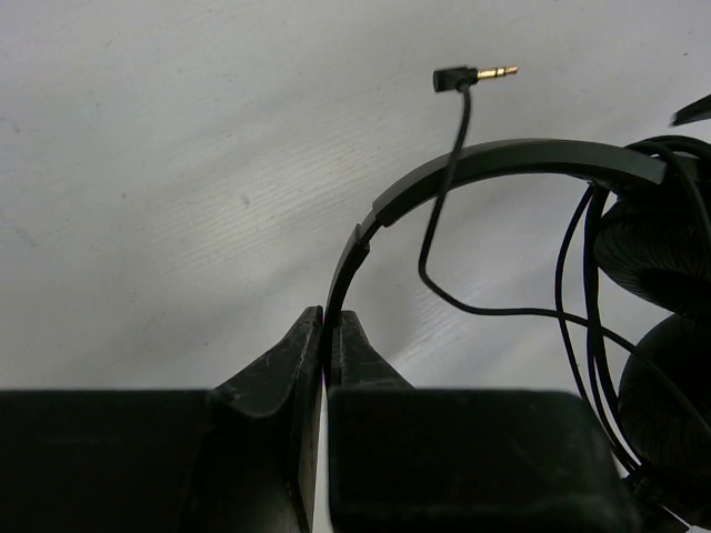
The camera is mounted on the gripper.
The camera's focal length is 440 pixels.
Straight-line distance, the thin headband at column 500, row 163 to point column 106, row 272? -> ~228 millimetres
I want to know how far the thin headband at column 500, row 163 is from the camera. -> I'd estimate 108 millimetres.
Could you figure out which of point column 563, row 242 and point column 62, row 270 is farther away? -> It would be point column 563, row 242.
